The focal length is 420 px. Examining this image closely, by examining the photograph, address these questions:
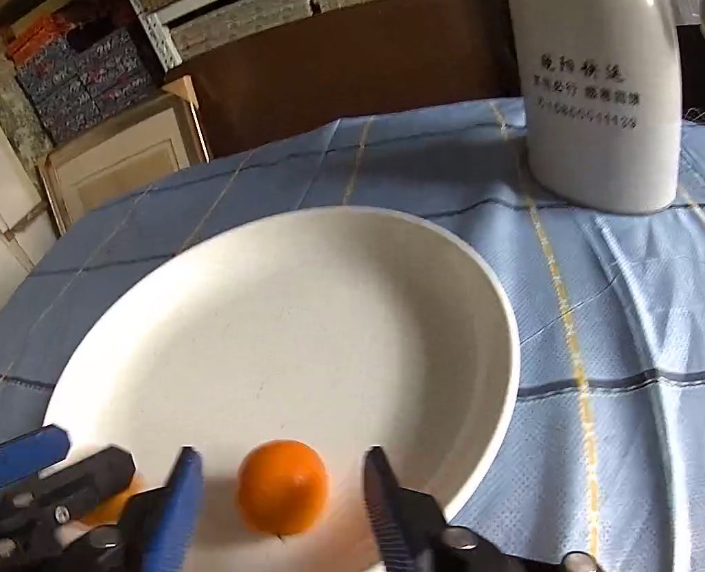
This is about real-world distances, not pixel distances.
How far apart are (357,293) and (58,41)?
1.49 meters

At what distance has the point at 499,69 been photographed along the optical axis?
942 millimetres

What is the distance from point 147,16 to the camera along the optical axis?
918 mm

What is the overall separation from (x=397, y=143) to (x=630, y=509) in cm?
40.9

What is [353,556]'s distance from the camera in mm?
126

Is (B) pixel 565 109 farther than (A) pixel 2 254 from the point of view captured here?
No

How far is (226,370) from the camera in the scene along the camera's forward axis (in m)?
0.24

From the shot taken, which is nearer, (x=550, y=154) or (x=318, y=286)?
(x=318, y=286)

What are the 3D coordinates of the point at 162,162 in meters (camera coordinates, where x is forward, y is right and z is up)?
(1.109, -0.534, 0.377)

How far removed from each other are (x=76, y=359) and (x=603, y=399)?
306 millimetres

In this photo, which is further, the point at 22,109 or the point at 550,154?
the point at 22,109

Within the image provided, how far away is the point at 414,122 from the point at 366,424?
40.4 cm

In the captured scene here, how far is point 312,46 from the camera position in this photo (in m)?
0.97

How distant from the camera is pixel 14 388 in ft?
0.95

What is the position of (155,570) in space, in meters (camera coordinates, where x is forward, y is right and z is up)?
(0.059, -0.035, -0.052)

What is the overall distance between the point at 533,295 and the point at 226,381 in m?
0.19

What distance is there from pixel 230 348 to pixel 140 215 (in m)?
0.35

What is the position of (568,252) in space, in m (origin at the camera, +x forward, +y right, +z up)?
(0.259, 0.146, 0.027)

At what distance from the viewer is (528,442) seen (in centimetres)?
16.8

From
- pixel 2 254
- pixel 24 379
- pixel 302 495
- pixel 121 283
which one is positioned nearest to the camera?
pixel 302 495

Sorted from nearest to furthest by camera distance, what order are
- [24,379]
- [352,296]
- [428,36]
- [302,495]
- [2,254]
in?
1. [302,495]
2. [352,296]
3. [24,379]
4. [428,36]
5. [2,254]

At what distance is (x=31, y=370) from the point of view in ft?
0.99

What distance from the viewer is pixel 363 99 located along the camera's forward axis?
104.0cm
